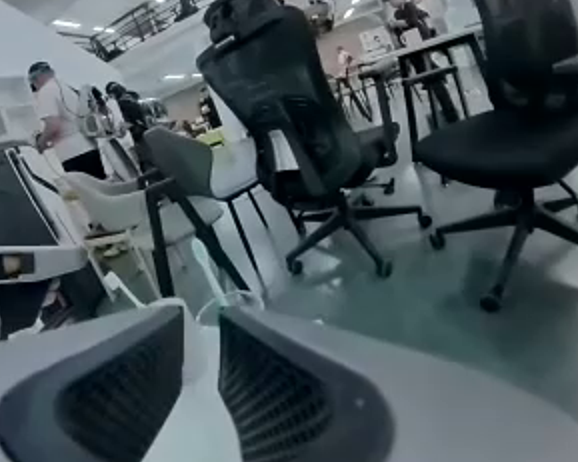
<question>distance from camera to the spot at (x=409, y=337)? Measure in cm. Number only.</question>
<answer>93.8</answer>
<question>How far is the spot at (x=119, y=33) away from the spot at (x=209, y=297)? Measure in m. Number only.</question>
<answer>6.723</answer>
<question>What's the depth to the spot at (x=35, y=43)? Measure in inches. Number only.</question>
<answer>89.0</answer>
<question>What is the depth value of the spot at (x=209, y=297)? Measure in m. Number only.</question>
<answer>1.417</answer>
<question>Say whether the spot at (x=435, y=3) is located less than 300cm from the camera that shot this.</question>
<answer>nope</answer>
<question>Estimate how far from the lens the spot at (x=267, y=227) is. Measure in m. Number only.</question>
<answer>1.907</answer>
